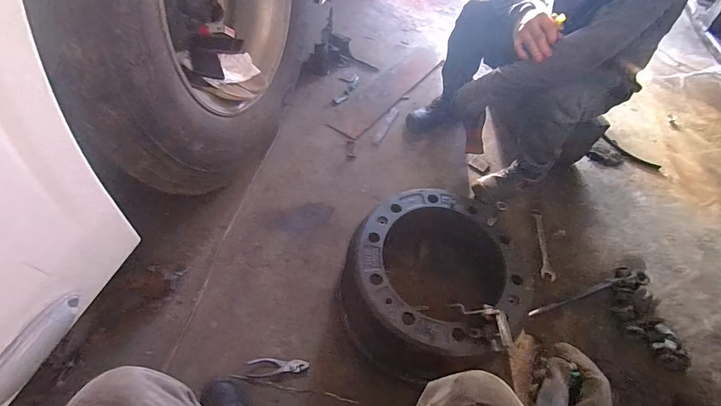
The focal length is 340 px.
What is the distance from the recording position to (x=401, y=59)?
1652 millimetres

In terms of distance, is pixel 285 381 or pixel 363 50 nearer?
pixel 285 381

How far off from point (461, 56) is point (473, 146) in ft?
1.153

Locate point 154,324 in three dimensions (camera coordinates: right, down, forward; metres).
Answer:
(-0.523, 0.309, 0.858)

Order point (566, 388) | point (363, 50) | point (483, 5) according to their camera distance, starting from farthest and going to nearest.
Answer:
1. point (363, 50)
2. point (483, 5)
3. point (566, 388)

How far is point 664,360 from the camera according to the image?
0.882 meters

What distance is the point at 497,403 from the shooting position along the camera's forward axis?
16.27 inches

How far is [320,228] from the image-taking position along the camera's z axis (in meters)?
1.091

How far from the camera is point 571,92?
2.972 ft

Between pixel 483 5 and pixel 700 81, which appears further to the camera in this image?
pixel 700 81

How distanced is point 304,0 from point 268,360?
3.719ft

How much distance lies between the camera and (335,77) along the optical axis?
1.520 meters

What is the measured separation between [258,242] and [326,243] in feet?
0.702

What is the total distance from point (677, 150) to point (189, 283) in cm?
193.6

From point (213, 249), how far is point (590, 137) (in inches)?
51.93

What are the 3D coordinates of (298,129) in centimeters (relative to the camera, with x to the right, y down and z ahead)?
(-24.6, -29.1, 133.2)

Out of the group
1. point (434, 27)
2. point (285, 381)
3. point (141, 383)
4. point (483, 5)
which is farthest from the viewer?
point (434, 27)

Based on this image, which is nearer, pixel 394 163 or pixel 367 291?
pixel 367 291

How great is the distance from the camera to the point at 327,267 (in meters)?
1.004

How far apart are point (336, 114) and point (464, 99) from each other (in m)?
0.507

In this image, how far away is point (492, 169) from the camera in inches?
51.84

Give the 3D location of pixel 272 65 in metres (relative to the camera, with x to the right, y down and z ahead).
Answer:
(-0.298, -0.464, 1.135)

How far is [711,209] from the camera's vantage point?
1.256 m
